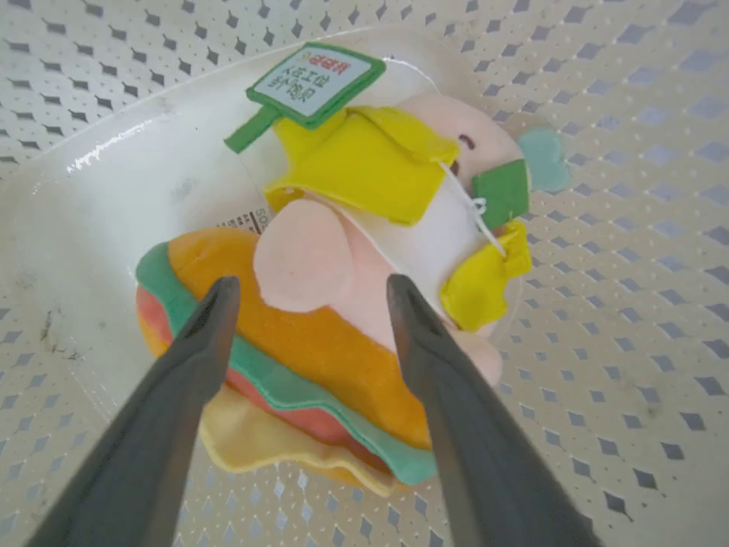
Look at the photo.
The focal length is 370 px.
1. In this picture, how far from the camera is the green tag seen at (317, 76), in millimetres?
141mm
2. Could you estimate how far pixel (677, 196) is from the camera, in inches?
5in
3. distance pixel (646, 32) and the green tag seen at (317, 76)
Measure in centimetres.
10cm
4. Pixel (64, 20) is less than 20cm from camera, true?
yes
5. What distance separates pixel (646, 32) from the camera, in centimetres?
11cm
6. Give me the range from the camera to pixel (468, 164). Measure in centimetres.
14cm
